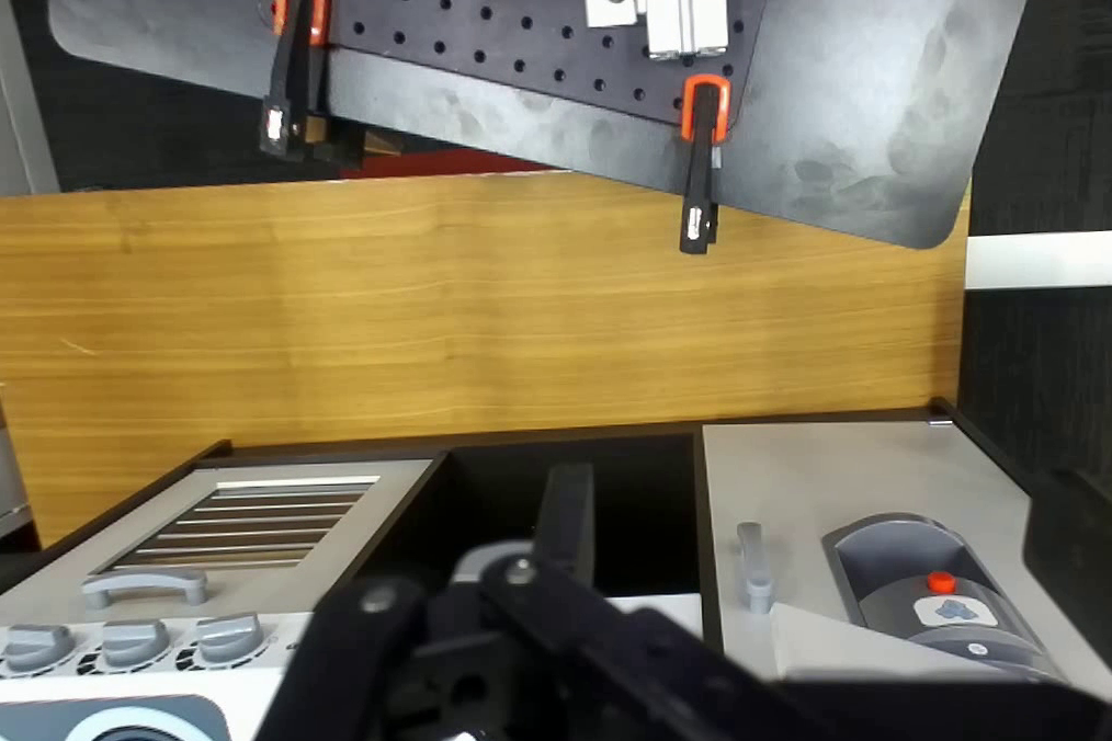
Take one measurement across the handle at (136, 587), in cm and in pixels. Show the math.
Real size ≈ 9.8 cm
Opposite edges: (81, 589), (205, 586)
Apparent size = √((205 - 81)² + (589 - 586)²) = 124 px
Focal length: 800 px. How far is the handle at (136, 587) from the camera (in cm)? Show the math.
Distance from the camera = focal length × real size / apparent size = 800 × 9.8 / 124 = 63.2 cm
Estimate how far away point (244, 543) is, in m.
0.756
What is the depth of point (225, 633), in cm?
56.3
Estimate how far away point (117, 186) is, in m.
1.376
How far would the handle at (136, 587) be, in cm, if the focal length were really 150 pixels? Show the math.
Distance from the camera = focal length × real size / apparent size = 150 × 9.8 / 124 = 11.9 cm
